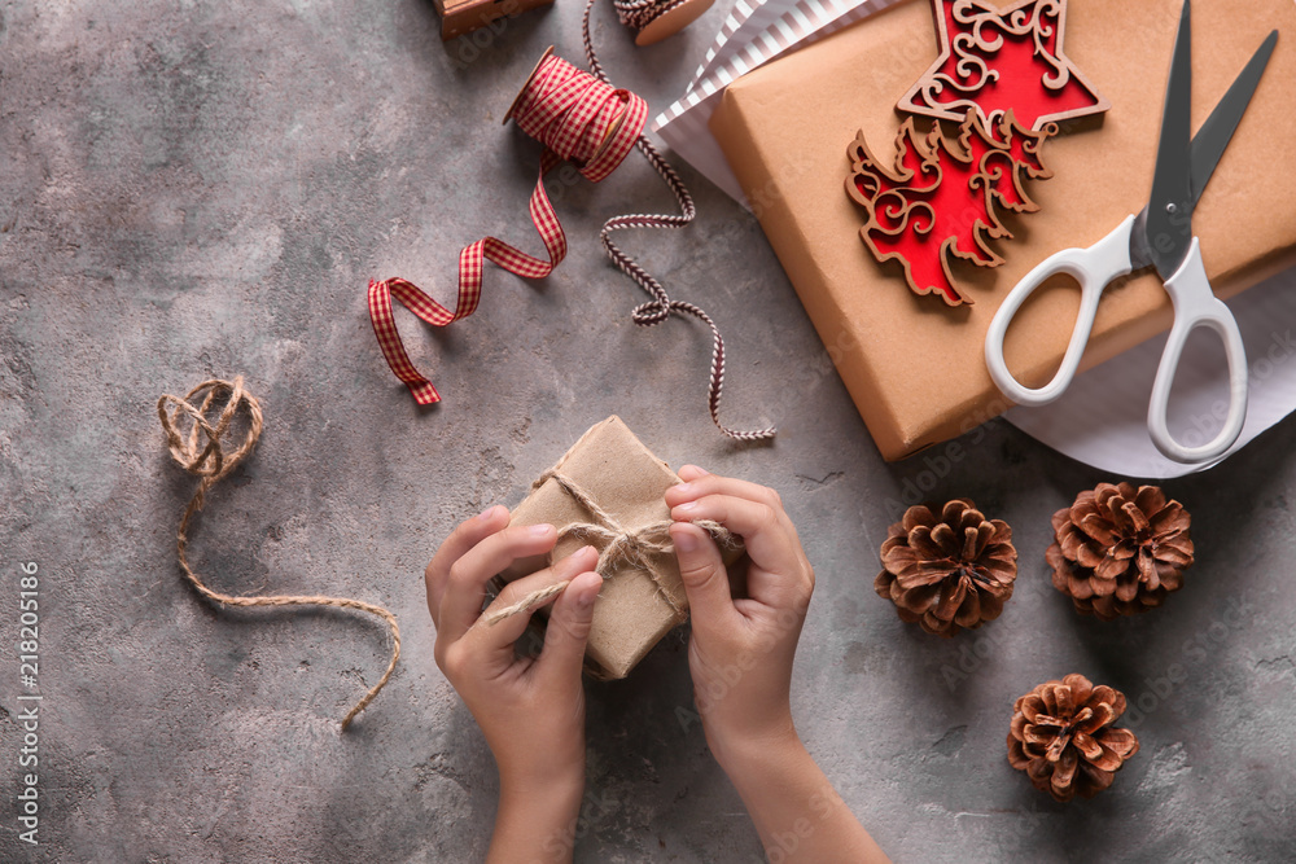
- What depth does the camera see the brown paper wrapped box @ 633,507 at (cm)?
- 38.3 centimeters
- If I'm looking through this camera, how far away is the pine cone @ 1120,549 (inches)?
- 16.3 inches
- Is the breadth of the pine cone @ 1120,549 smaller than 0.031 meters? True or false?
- false
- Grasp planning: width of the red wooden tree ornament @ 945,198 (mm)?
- 62 millimeters
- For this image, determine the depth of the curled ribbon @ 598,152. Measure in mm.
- 422 millimeters
